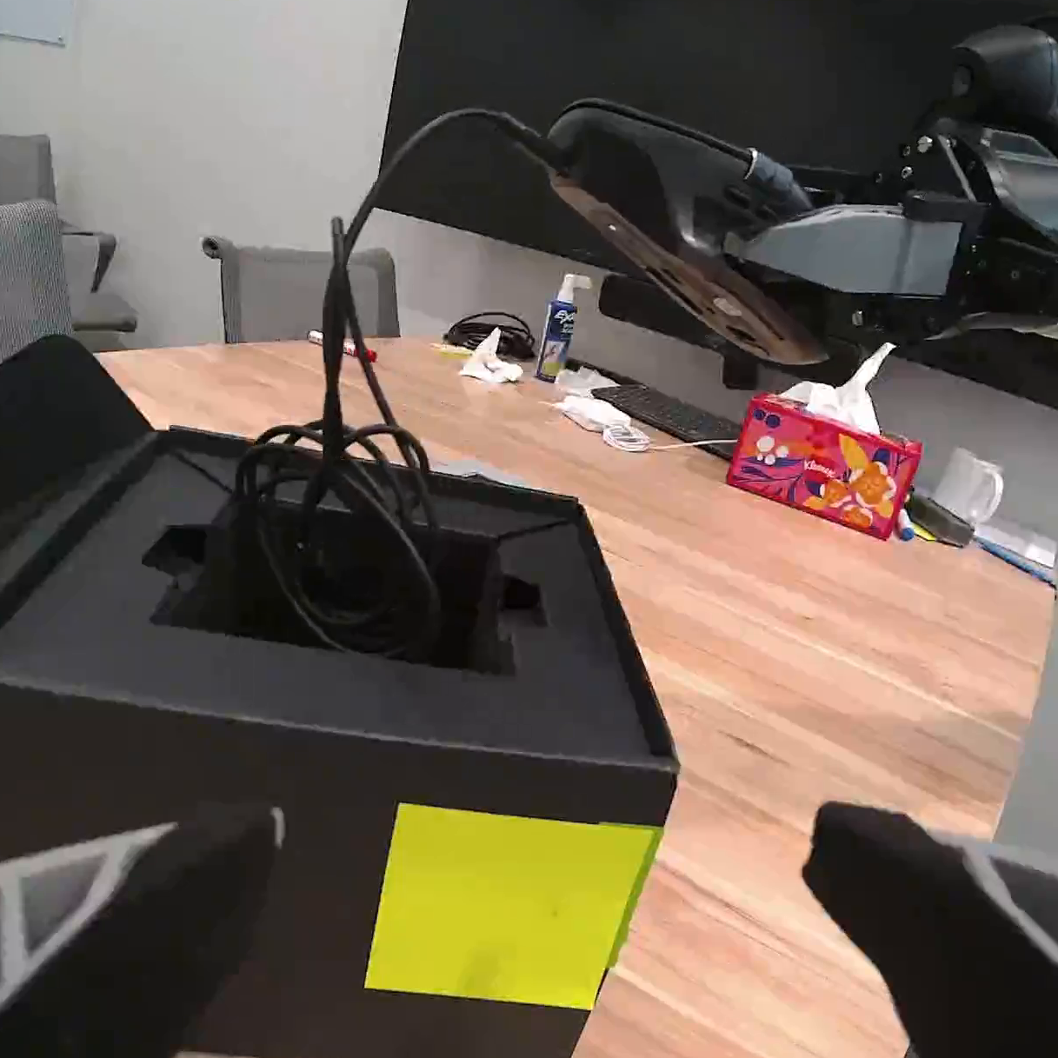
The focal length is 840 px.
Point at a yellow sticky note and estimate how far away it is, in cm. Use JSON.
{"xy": [501, 907], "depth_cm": 25.8}
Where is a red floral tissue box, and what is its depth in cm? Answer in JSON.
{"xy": [848, 475], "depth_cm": 108.2}
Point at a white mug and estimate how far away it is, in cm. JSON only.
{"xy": [972, 482], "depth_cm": 123.7}
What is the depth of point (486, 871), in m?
0.251
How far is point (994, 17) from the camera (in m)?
1.070
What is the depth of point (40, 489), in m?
0.397
